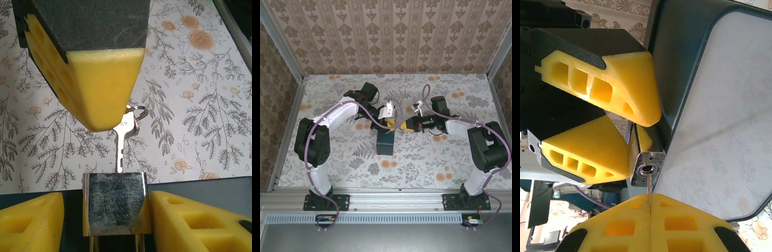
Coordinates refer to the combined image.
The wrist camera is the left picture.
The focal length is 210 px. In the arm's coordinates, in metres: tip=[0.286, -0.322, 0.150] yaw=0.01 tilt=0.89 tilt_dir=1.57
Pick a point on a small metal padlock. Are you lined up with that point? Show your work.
Small metal padlock: at (115, 204)
Spot straight below the gripper: (107, 201)
Error right in the picture ≈ 0.003 m
Error up in the picture ≈ -0.002 m
Picture right, in the arm's axes = (cos(yaw), sin(yaw)) = (cos(0.01), sin(0.01)) = (1.000, 0.010)
Picture up, in the arm's axes = (-sin(yaw), cos(yaw)) = (-0.010, 1.000)
Move = error right · picture right + error up · picture up = 0.003 · (1.000, 0.010) + (-0.002) · (-0.010, 1.000) = (0.003, -0.002) m
Target = tip + move = (0.286, -0.322) + (0.003, -0.002) = (0.289, -0.324) m
Distance to move = √(0.003² + (-0.002)²) = 0.004 m
Lined up (within 0.02 m)? 0.004 < 0.02, so yes
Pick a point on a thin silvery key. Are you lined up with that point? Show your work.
Thin silvery key: at (125, 137)
Spot straight below the gripper: (107, 201)
Error right in the picture ≈ 0.010 m
Error up in the picture ≈ 0.032 m
Picture right, in the arm's axes = (cos(yaw), sin(yaw)) = (cos(0.01), sin(0.01)) = (1.000, 0.010)
Picture up, in the arm's axes = (-sin(yaw), cos(yaw)) = (-0.010, 1.000)
Move = error right · picture right + error up · picture up = 0.010 · (1.000, 0.010) + 0.032 · (-0.010, 1.000) = (0.010, 0.032) m
Target = tip + move = (0.286, -0.322) + (0.010, 0.032) = (0.296, -0.290) m
Distance to move = √(0.010² + 0.032²) = 0.034 m
Lined up (within 0.02 m)? 0.034 ≥ 0.02, so no
